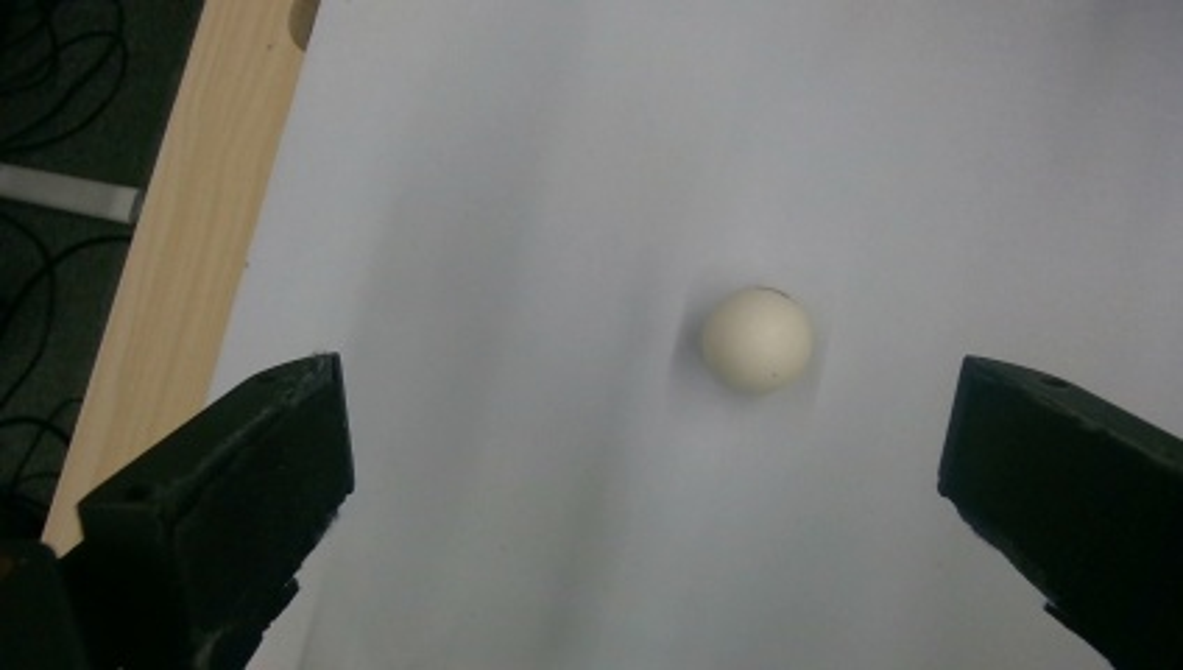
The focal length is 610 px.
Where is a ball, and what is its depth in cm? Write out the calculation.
Location: (754, 339)
Edge pixels: (703, 365), (808, 313)
Apparent size = sqrt((808 - 703)**2 + (365 - 313)**2) = 117 px
Actual size ~ 4.1 cm
Distance = focal length * actual size / apparent size = 610 * 4.1 / 117 = 21.4 cm
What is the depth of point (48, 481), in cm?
114.7
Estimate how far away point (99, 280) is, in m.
1.185
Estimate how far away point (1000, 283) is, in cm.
23.0
